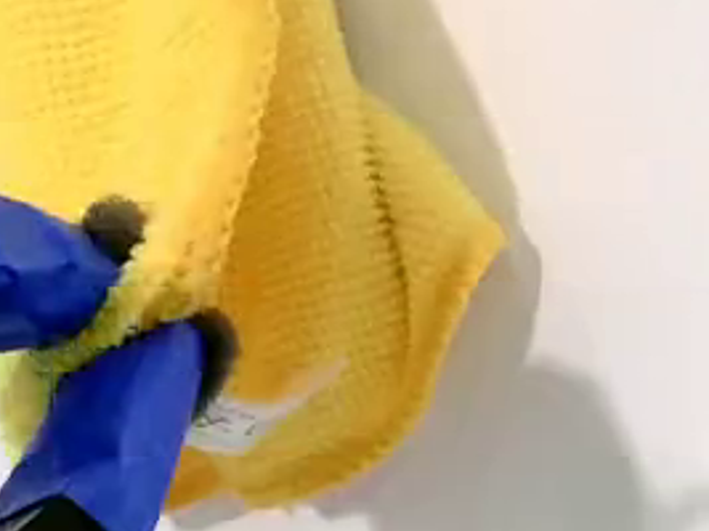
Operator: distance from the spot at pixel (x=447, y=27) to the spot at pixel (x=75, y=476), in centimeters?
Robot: It comes to 10.4 cm.
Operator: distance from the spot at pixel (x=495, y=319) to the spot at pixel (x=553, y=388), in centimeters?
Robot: It comes to 1.3 cm.
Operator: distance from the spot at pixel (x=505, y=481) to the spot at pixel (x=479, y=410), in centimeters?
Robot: It comes to 1.1 cm.
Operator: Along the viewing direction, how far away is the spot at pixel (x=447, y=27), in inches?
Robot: Approximately 7.3 in.
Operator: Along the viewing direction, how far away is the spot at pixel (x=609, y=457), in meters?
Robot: It's 0.179 m away.
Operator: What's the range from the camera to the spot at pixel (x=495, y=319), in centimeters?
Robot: Its depth is about 18.6 cm.
